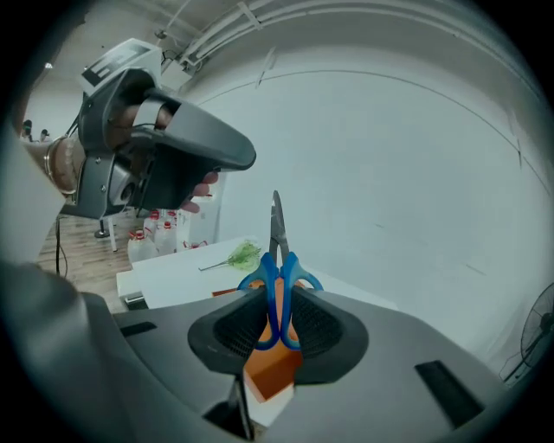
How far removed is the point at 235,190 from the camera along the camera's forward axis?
106.1cm

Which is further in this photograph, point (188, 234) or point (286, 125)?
point (188, 234)

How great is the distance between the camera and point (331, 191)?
28.41 inches

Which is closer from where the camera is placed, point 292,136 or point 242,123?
point 292,136

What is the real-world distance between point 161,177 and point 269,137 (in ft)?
3.28

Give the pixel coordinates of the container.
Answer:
(272, 369)

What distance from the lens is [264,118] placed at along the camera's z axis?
900mm

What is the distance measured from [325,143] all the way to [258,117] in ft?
2.11

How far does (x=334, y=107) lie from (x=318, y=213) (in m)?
0.72

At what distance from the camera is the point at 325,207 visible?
74.5 centimetres

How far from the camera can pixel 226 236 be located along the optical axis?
1.14 meters

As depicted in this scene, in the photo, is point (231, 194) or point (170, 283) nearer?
point (170, 283)

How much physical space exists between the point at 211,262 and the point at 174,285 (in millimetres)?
158

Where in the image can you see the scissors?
(278,278)

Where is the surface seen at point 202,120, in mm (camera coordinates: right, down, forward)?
(-54, -72, 72)

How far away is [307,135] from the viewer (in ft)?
2.49

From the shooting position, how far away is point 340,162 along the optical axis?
68.6cm

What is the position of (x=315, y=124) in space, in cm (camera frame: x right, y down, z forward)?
(24.4, -64.0, 73.0)

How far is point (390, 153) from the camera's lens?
549 millimetres
